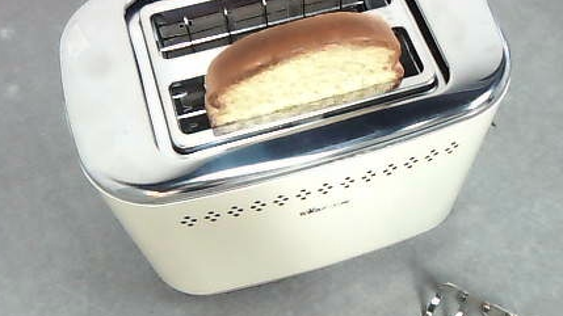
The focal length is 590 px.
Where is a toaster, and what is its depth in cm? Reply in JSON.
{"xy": [269, 199], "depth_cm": 32.6}
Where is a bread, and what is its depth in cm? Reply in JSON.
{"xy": [302, 66], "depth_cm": 29.3}
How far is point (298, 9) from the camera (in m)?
0.372
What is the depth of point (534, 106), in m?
0.533
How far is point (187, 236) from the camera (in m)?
0.345
